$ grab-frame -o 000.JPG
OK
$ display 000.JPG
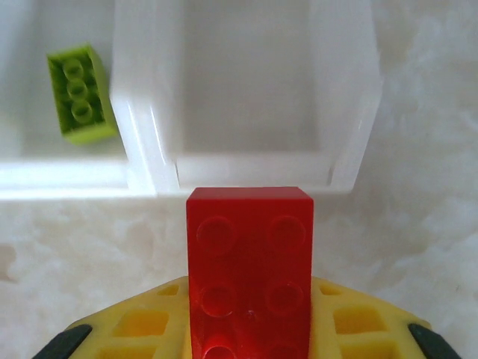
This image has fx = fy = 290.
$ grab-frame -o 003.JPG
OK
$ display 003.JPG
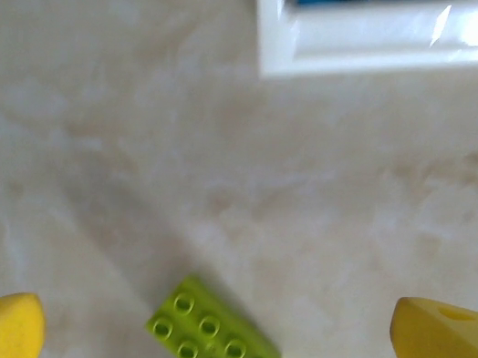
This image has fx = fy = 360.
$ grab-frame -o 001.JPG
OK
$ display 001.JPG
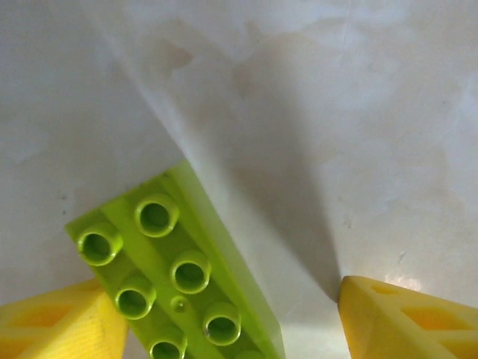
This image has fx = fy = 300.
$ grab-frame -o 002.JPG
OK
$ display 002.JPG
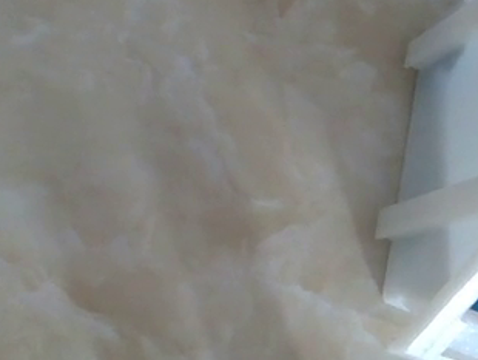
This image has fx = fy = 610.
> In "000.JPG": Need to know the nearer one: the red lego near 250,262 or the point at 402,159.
The red lego near 250,262 is closest.
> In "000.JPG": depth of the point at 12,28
Approximately 21.3 cm.
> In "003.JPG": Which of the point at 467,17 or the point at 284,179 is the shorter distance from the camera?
It's the point at 467,17.
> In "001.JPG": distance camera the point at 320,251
Looks like 9.1 cm.
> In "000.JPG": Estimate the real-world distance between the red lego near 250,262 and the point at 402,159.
Approximately 18.8 cm.
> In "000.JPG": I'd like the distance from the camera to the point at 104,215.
The point at 104,215 sits about 20.9 cm away.
